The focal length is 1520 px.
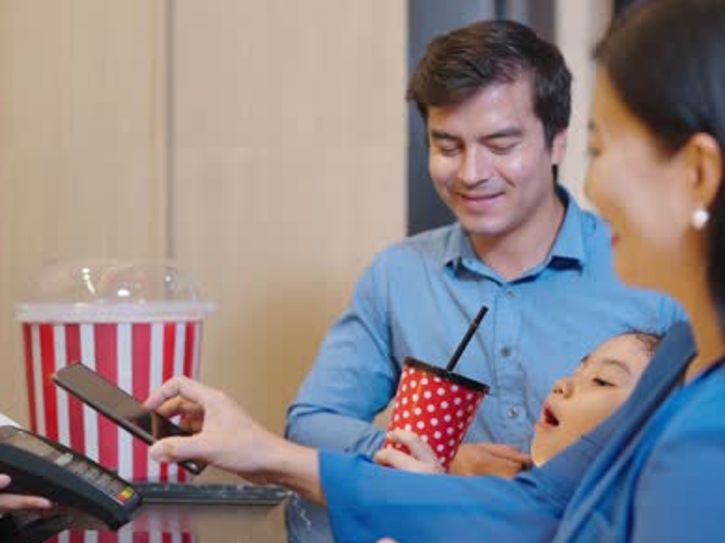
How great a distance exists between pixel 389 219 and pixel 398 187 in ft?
0.27

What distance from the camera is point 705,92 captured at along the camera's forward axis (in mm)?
1137

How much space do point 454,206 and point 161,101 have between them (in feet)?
4.17

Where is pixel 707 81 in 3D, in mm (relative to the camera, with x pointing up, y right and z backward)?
(142, 256, -1137)

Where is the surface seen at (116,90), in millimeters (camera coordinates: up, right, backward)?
(450, -610, -3772)

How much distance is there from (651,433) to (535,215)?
4.87ft

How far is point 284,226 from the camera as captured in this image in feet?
12.4

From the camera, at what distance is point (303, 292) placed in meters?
3.77

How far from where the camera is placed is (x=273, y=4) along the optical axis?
12.4 ft

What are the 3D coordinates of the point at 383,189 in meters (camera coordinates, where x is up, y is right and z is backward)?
(0.20, 0.05, -3.74)

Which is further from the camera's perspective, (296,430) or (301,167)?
(301,167)

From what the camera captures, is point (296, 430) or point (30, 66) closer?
point (296, 430)

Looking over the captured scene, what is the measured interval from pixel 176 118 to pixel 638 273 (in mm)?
2651

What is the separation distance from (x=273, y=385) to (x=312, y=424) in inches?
45.1

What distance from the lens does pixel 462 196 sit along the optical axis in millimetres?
2662

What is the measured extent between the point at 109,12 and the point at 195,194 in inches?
19.8

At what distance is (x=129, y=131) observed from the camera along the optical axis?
148 inches

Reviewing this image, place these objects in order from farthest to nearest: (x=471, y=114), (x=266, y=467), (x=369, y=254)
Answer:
(x=369, y=254), (x=471, y=114), (x=266, y=467)

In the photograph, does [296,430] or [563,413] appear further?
[296,430]

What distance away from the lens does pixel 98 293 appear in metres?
2.73

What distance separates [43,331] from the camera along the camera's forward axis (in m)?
2.40

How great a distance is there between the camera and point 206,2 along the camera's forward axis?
377 centimetres

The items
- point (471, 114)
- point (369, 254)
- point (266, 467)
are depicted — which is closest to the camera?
point (266, 467)
